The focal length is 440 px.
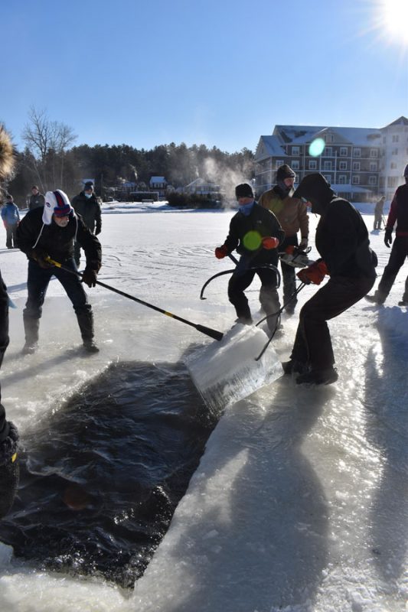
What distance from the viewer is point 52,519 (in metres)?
2.38

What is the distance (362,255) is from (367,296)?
363 centimetres

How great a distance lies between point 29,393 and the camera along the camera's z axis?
3.79 meters

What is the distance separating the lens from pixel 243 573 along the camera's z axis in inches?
76.2

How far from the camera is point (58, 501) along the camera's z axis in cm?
253

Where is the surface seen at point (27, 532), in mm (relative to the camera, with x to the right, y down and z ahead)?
(-907, 1160, 2279)

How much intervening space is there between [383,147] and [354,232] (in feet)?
222

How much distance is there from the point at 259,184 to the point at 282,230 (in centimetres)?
6442

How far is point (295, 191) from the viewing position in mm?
4086

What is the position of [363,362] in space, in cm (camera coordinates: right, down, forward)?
(161, 57, 447)

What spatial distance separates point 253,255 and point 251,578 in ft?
11.9

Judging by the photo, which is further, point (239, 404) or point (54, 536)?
point (239, 404)

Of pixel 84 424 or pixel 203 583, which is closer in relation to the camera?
pixel 203 583

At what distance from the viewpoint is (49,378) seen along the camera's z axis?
4133mm

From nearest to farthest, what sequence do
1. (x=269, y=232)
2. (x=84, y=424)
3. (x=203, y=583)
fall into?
1. (x=203, y=583)
2. (x=84, y=424)
3. (x=269, y=232)

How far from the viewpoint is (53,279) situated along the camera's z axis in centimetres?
868

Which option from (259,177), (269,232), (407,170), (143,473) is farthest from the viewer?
(259,177)

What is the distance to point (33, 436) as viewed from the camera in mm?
3154

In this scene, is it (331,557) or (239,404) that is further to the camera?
(239,404)

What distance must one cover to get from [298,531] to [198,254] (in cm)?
1082

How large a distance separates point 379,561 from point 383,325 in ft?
13.6

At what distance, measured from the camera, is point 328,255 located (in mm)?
3686

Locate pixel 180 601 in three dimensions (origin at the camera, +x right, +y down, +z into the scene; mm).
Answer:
(-96, 1199, 1801)
